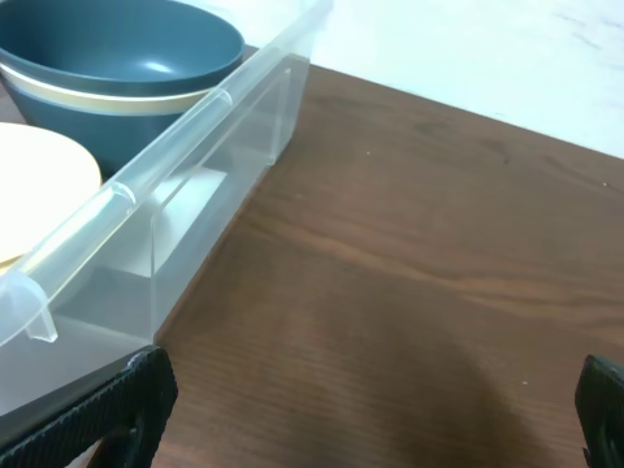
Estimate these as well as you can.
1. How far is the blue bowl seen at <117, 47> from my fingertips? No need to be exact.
40 cm.
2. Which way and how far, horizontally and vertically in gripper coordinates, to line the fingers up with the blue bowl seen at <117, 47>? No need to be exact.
22 cm to the left, then 7 cm up.
